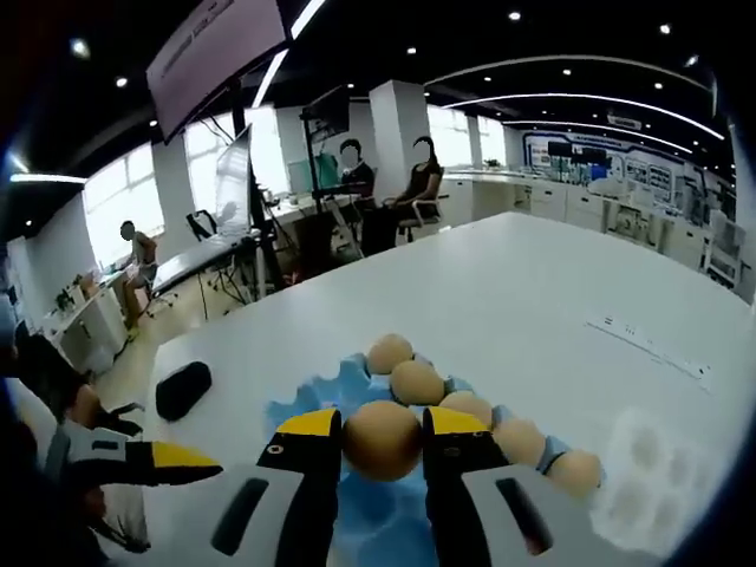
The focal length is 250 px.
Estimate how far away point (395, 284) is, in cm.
44.4
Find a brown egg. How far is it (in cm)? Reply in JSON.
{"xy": [392, 349], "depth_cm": 21.6}
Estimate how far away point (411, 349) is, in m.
0.222
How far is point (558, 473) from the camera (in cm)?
9.2
